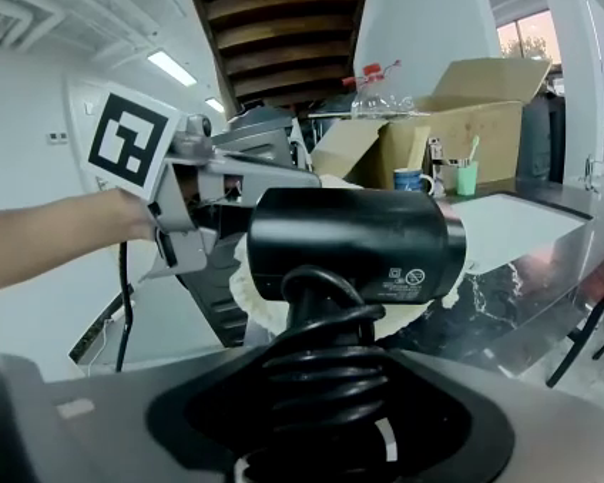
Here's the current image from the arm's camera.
Q: Which object lies further away from the lens, the point at (485,200) or the dryer at pixel (353,242)?
A: the point at (485,200)
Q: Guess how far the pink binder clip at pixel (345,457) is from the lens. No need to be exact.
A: No pink binder clip in view, so I can't say.
